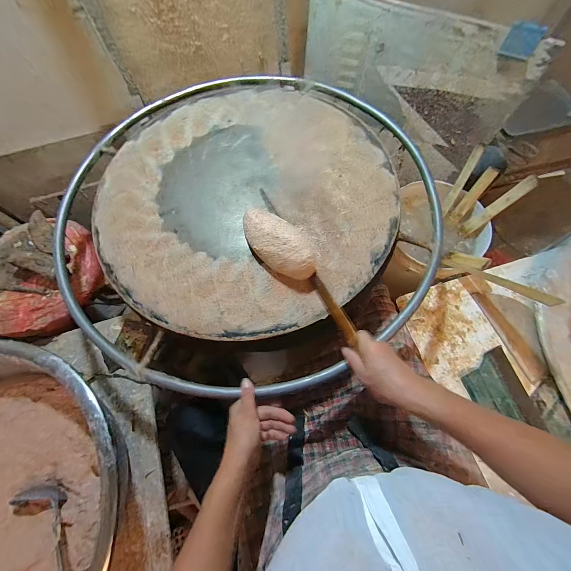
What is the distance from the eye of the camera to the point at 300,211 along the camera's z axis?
533 mm

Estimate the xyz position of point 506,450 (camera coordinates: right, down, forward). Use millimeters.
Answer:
(236, 177, 281)

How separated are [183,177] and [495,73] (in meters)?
0.801

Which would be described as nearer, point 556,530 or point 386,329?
point 556,530

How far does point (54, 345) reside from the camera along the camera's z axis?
0.679 m

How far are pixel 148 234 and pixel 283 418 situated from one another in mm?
434

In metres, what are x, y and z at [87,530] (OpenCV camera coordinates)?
(-0.376, 0.465, 0.498)

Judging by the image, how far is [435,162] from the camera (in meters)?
0.878

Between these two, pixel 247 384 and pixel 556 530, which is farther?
pixel 247 384

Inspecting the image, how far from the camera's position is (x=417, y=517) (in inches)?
9.12

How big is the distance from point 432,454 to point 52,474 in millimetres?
737

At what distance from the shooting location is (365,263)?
48.9cm

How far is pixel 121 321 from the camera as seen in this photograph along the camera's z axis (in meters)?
0.695

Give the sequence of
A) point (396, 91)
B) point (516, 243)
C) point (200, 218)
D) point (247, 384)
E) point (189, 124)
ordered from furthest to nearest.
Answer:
point (516, 243) > point (396, 91) > point (189, 124) > point (200, 218) > point (247, 384)

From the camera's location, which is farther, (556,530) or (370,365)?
(370,365)

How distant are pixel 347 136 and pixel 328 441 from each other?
65.5 centimetres

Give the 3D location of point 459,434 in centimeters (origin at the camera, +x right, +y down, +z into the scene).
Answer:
(20.5, 17.6, 30.9)

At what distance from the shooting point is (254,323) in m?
0.459

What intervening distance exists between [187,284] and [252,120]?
0.431 metres

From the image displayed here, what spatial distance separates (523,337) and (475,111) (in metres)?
0.614

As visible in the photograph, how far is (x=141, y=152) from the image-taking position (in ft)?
1.988

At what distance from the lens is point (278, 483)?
0.460m

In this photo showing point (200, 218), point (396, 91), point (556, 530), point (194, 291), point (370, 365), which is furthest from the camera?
point (396, 91)
